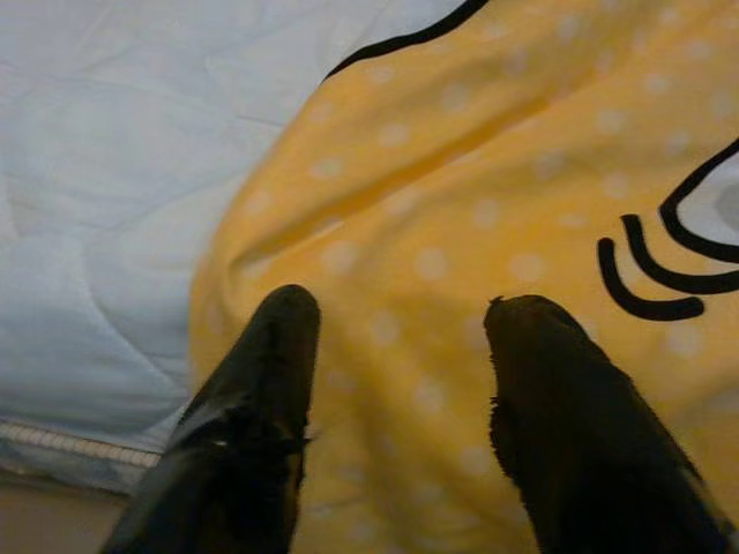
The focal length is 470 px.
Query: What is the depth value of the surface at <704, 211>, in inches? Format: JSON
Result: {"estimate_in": 6.4}
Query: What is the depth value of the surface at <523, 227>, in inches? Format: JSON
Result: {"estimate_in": 6.2}
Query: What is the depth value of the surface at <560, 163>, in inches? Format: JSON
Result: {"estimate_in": 6.4}
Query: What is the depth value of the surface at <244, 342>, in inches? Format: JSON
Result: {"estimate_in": 3.1}
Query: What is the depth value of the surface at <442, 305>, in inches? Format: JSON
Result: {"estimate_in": 5.5}
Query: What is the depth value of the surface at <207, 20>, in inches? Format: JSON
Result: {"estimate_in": 10.5}
